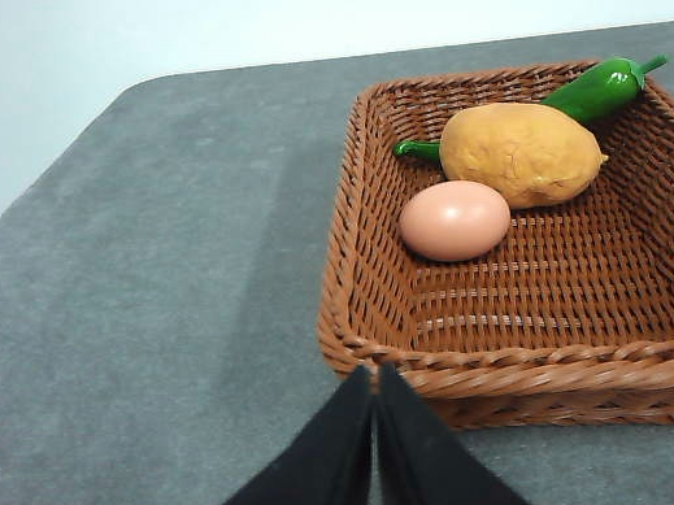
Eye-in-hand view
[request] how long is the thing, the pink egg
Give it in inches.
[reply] Probably 2.3in.
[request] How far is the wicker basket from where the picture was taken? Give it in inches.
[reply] Its depth is about 11.4in.
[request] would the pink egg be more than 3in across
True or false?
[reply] false
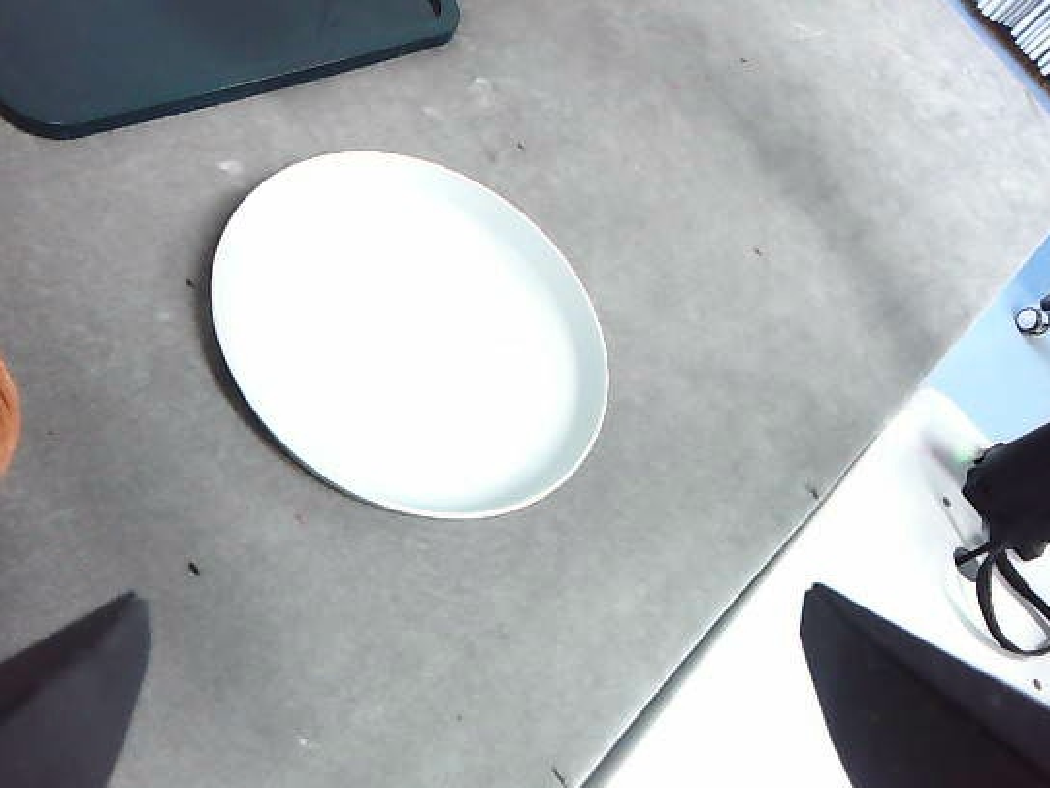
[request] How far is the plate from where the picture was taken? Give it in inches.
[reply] Its depth is about 15.9in.
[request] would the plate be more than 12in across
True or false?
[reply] false
